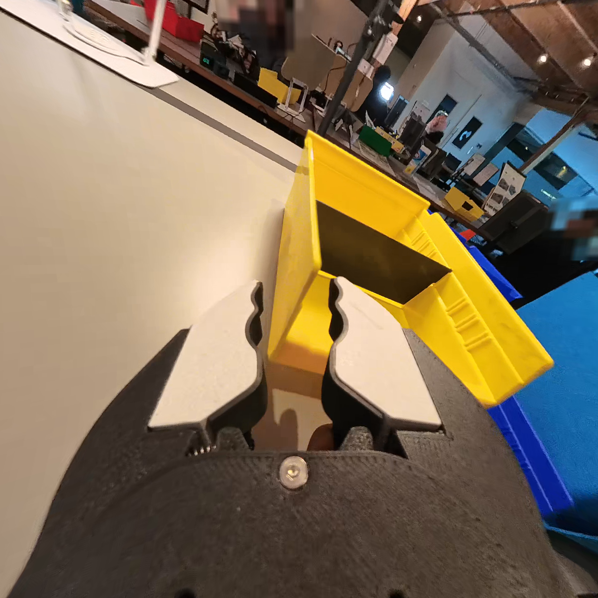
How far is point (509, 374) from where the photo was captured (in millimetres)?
209

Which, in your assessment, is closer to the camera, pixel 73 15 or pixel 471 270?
pixel 471 270

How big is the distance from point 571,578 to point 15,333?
686 mm

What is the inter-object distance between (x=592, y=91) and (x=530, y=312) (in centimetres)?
779.7

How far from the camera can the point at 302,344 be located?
0.17m

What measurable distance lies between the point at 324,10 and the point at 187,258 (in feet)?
21.61

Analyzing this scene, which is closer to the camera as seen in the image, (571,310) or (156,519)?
(156,519)

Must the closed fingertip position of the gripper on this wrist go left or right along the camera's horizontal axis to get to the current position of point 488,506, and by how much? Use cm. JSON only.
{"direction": "right", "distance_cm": 3.8}

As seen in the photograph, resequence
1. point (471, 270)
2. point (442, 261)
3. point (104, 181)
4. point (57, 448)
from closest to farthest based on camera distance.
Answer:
point (57, 448)
point (104, 181)
point (471, 270)
point (442, 261)

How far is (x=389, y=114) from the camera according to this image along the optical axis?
10.535 feet

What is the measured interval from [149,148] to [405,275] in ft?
1.16

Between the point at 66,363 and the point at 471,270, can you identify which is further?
the point at 471,270

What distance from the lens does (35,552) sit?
44 millimetres

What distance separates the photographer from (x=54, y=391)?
12.9 cm

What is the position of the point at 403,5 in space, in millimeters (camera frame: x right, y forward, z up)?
(1864, 4475, 5230)

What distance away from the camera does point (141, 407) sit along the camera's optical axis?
0.07 metres

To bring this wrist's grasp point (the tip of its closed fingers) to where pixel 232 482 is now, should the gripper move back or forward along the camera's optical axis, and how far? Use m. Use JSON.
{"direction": "back", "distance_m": 0.096}

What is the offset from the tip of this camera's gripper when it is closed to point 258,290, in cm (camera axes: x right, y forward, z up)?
(-1.8, -2.5, -0.5)

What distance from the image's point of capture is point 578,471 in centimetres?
34.9

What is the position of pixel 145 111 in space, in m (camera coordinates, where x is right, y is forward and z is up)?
(-0.225, 0.367, 0.275)

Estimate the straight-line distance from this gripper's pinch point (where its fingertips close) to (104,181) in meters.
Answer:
0.23

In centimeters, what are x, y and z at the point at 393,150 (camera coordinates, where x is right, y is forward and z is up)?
(75.7, 201.7, 119.3)

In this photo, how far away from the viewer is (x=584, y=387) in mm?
391

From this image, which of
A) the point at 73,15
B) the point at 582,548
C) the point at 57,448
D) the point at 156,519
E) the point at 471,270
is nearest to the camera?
the point at 156,519

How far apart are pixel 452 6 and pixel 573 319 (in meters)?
7.67

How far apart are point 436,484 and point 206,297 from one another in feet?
0.65

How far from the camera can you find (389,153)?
2.01 m
